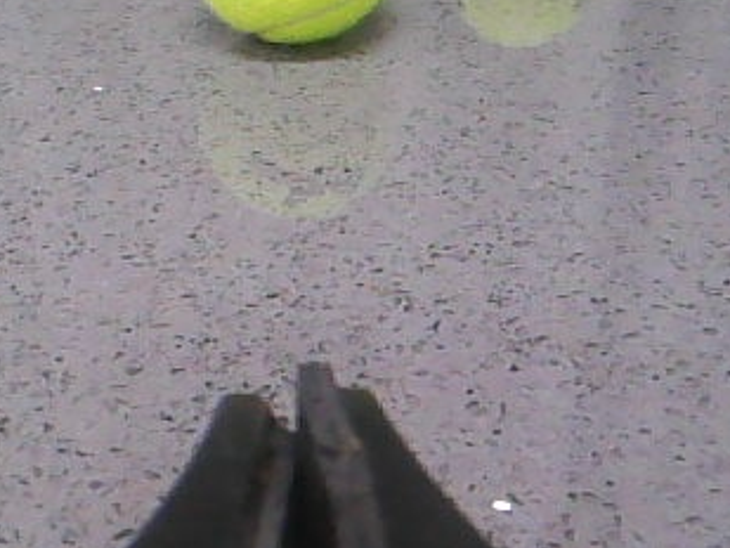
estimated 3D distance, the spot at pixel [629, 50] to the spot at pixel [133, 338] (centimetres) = 19
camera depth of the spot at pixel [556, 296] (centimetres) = 24
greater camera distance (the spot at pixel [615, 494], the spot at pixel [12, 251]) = spot at pixel [12, 251]
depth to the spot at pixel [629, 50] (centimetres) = 35
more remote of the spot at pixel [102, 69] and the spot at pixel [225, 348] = spot at pixel [102, 69]
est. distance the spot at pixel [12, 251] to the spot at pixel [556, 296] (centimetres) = 12
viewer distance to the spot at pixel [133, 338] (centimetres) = 23
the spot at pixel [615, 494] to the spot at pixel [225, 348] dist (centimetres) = 8
